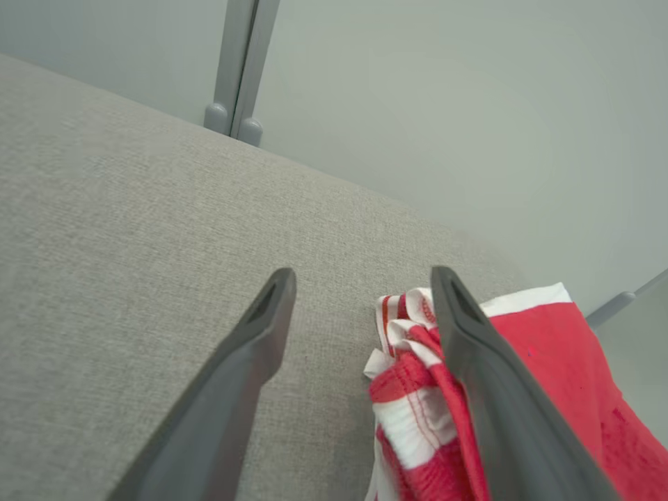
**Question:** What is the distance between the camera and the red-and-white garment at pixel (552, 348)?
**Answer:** It's roughly 16.1 cm from the lens.

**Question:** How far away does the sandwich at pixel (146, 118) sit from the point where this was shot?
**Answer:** I can't see the sandwich here.

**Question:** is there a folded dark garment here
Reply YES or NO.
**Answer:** NO.

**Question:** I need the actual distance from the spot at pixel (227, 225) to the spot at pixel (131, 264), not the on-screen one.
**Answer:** My estimate is 7.1 cm.

